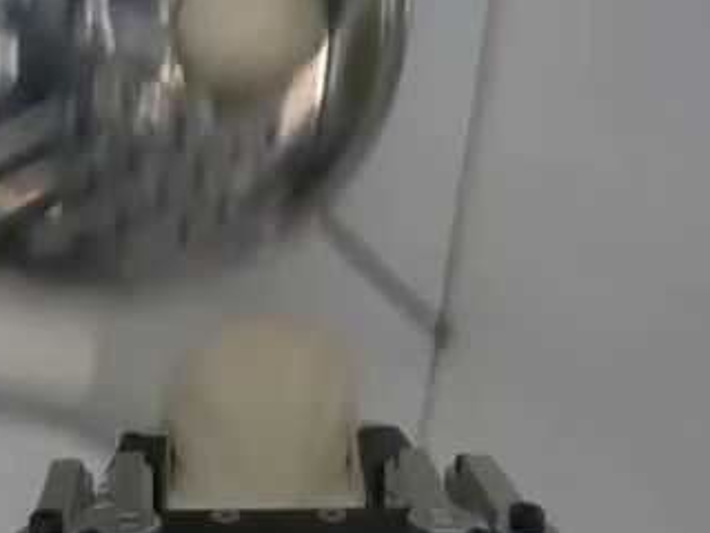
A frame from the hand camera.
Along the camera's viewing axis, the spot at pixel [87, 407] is 46.1 centimeters out.
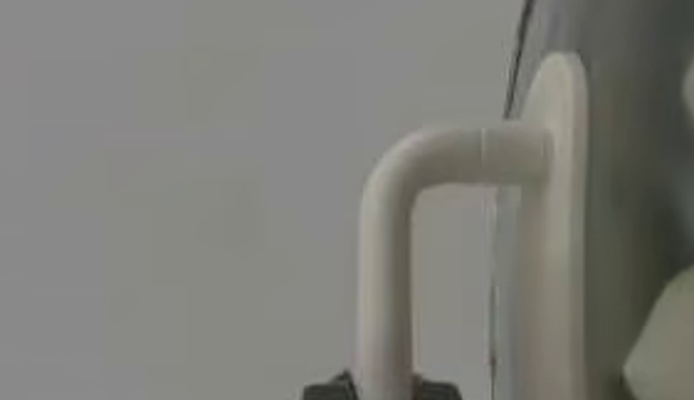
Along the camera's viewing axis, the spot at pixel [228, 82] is 51.0 centimeters out.
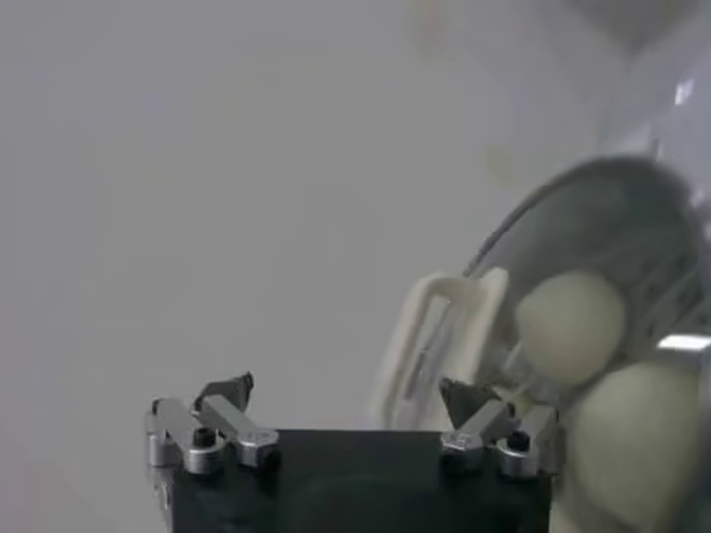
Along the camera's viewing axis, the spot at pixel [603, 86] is 79.5 centimeters out.
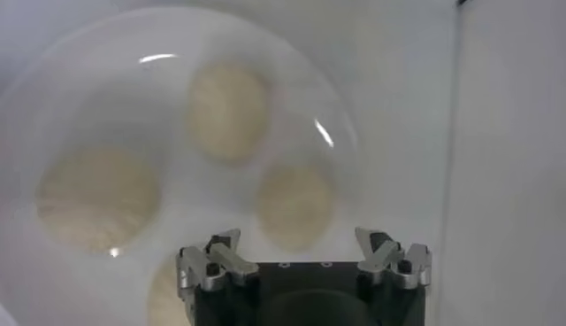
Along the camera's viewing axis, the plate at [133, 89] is 24.5 centimeters out.
